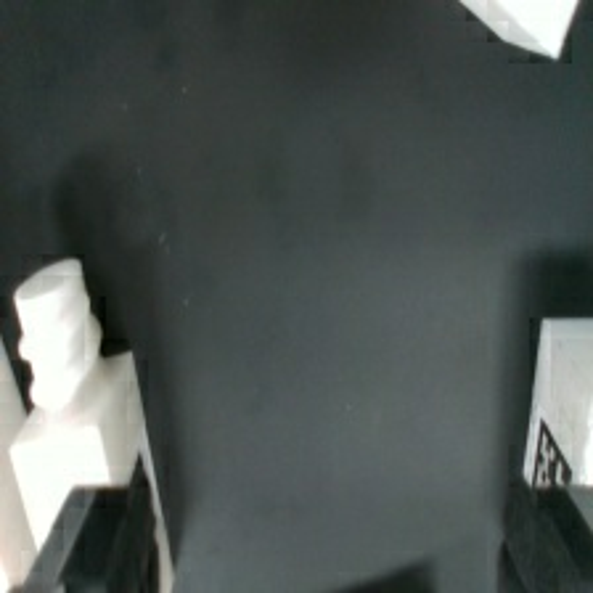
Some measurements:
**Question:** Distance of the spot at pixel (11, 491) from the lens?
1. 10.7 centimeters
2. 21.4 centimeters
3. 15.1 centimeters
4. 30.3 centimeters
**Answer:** 3.

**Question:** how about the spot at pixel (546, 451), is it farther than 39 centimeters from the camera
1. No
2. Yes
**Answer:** 1.

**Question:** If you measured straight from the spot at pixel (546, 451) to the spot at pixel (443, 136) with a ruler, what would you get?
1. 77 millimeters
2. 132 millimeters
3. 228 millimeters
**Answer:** 1.

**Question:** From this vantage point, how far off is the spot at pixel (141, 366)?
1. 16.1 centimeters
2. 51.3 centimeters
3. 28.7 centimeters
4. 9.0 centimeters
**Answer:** 1.

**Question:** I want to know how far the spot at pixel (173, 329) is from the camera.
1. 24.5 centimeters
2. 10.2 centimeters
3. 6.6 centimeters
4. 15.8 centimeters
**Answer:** 4.

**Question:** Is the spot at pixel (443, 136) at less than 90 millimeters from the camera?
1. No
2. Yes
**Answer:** 1.

